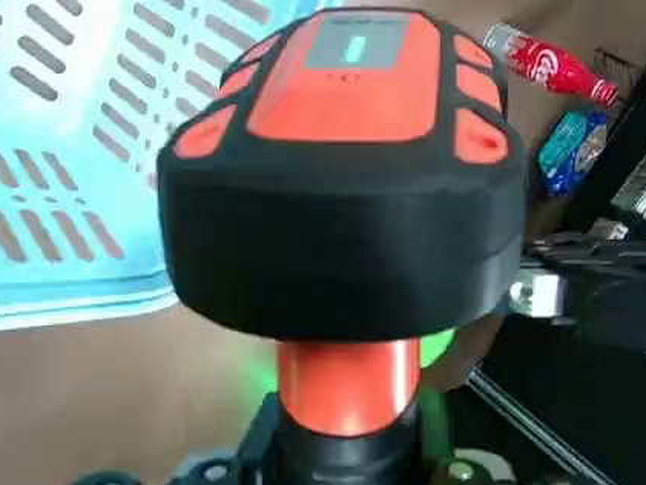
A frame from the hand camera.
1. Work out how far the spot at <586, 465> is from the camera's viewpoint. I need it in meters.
The spot at <586, 465> sits about 1.305 m away.
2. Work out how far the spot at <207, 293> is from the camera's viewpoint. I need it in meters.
The spot at <207, 293> sits about 0.102 m away.
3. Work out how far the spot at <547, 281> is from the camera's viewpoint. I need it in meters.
The spot at <547, 281> sits about 0.234 m away.
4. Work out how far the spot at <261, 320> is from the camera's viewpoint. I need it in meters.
The spot at <261, 320> sits about 0.099 m away.
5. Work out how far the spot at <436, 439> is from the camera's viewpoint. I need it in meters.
The spot at <436, 439> sits about 0.121 m away.
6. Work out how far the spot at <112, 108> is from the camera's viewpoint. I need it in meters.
The spot at <112, 108> sits about 0.443 m away.
